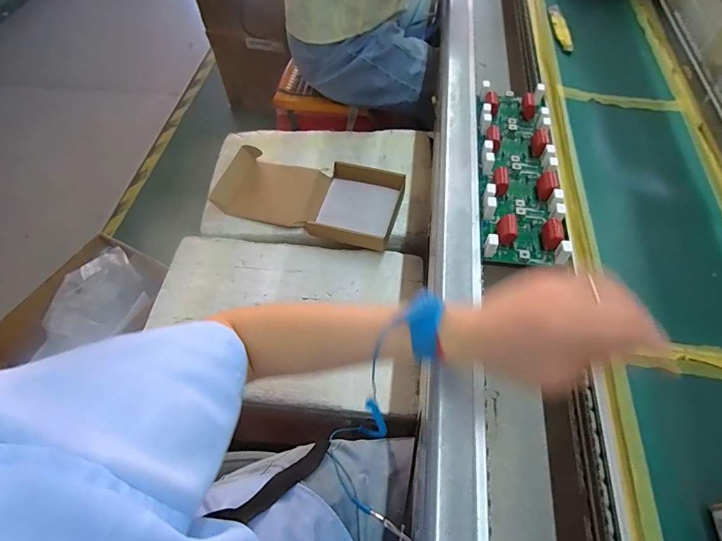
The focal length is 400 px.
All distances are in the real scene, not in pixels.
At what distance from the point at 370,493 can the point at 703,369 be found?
364mm

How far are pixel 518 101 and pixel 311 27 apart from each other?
55.9cm

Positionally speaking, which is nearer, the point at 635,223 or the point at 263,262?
the point at 635,223

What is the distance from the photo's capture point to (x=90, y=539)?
0.136 m

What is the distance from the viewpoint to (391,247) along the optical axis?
2.453 ft

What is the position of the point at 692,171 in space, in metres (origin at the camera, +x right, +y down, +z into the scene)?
(0.406, -0.121, 0.492)

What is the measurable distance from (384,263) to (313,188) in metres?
0.213

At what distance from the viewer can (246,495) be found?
43.6 cm

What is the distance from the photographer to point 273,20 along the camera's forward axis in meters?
1.494

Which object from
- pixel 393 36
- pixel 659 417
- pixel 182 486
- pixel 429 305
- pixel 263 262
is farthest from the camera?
pixel 393 36

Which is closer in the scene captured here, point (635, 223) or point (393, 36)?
point (635, 223)

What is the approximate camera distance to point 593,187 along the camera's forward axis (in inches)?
19.25

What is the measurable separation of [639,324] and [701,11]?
911 mm

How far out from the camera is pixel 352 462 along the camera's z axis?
50.0cm

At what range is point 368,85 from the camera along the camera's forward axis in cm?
94.6

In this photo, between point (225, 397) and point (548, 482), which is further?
point (548, 482)

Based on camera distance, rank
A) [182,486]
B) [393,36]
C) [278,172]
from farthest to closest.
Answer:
[393,36]
[278,172]
[182,486]

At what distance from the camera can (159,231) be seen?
5.705 feet

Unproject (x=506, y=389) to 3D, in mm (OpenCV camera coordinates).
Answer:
(168, 138, 462)

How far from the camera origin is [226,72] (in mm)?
1727

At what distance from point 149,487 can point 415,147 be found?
2.609 ft

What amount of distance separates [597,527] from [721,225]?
13.99 inches

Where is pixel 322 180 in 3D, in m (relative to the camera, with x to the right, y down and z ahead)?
(-0.078, -0.182, 0.795)
